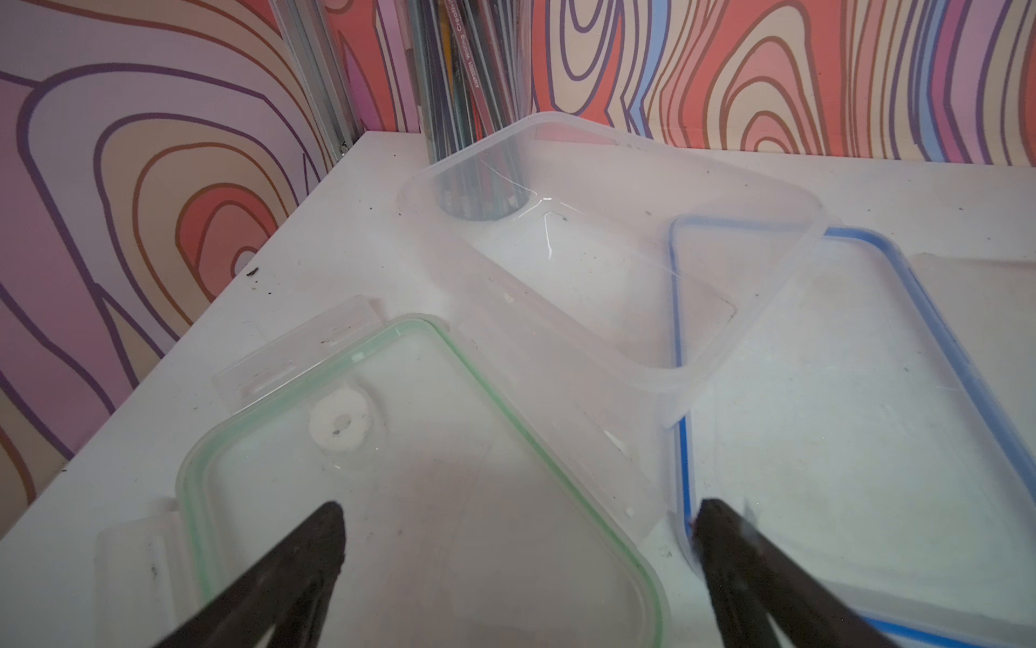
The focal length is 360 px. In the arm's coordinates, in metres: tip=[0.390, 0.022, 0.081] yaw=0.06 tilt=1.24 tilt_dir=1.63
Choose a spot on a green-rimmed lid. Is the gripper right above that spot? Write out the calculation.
Green-rimmed lid: at (420, 476)
Where the gripper would land: (519, 581)
Offset right in the image ≈ -0.047 m
Offset up in the image ≈ 0.039 m
Image right, in the arm's axes = (cos(yaw), sin(yaw)) = (cos(0.06), sin(0.06)) = (0.998, 0.060)
Image up, in the arm's axes = (-sin(yaw), cos(yaw)) = (-0.060, 0.998)
Move = offset right × image right + offset up × image up = -0.047 × (0.998, 0.060) + 0.039 × (-0.060, 0.998) = (-0.049, 0.036) m
Goal = tip + move = (0.390, 0.022) + (-0.049, 0.036) = (0.341, 0.058) m
Distance to move = √((-0.049)² + 0.036²) = 0.061 m
Lined up (within 0.02 m)? 0.061 ≥ 0.02, so no
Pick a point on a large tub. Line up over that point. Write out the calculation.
Large tub: at (610, 264)
Where the gripper would land: (519, 581)
Offset right in the image ≈ 0.065 m
Offset up in the image ≈ 0.178 m
Image right, in the arm's axes = (cos(yaw), sin(yaw)) = (cos(0.06), sin(0.06)) = (0.998, 0.060)
Image up, in the arm's axes = (-sin(yaw), cos(yaw)) = (-0.060, 0.998)
Move = offset right × image right + offset up × image up = 0.065 × (0.998, 0.060) + 0.178 × (-0.060, 0.998) = (0.054, 0.182) m
Goal = tip + move = (0.390, 0.022) + (0.054, 0.182) = (0.444, 0.204) m
Distance to move = √(0.054² + 0.182²) = 0.190 m
Lined up before the move (within 0.02 m)? 0.190 ≥ 0.02, so no
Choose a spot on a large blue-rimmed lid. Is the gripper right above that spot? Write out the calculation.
Large blue-rimmed lid: at (840, 425)
Where the gripper would land: (519, 581)
Offset right in the image ≈ 0.162 m
Offset up in the image ≈ 0.060 m
Image right, in the arm's axes = (cos(yaw), sin(yaw)) = (cos(0.06), sin(0.06)) = (0.998, 0.060)
Image up, in the arm's axes = (-sin(yaw), cos(yaw)) = (-0.060, 0.998)
Move = offset right × image right + offset up × image up = 0.162 × (0.998, 0.060) + 0.060 × (-0.060, 0.998) = (0.158, 0.070) m
Goal = tip + move = (0.390, 0.022) + (0.158, 0.070) = (0.548, 0.092) m
Distance to move = √(0.158² + 0.070²) = 0.173 m
Lined up (within 0.02 m)? 0.173 ≥ 0.02, so no
